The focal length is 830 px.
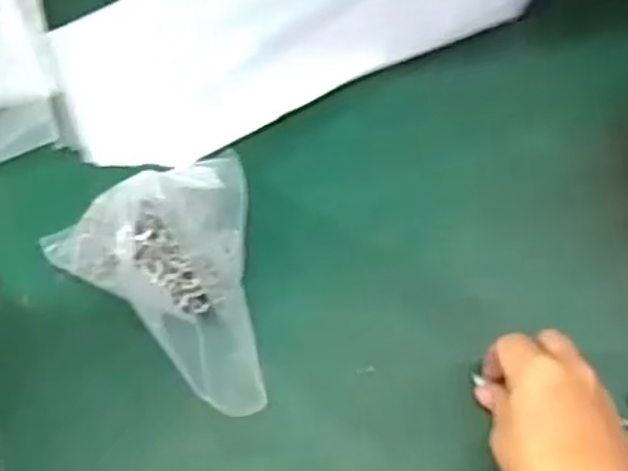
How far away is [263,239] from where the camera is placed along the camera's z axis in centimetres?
54.8

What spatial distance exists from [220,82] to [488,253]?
0.22 m

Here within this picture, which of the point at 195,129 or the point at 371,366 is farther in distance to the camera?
the point at 195,129

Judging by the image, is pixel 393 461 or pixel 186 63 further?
pixel 186 63

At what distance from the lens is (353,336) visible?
52.7 cm

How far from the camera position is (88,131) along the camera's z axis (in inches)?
22.95

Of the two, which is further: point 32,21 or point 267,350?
point 32,21

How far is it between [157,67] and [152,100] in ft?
0.08

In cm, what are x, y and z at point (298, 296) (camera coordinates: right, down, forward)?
(-1.0, 3.9, 53.4)

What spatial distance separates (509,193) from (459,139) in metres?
0.05

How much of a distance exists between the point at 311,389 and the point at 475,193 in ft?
0.55

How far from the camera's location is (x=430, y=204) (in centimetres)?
55.4

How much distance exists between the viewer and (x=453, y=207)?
0.55 meters

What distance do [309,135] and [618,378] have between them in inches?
9.94

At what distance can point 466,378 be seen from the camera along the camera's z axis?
0.52 m

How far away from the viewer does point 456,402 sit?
51.4 centimetres

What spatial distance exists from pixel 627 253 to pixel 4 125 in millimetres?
427

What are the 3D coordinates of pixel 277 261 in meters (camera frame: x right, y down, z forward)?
(-0.024, 0.017, 0.542)

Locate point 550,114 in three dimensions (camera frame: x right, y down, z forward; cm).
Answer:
(16.4, -8.4, 57.6)

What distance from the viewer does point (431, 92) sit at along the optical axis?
589 mm

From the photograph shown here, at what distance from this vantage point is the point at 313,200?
1.838 feet
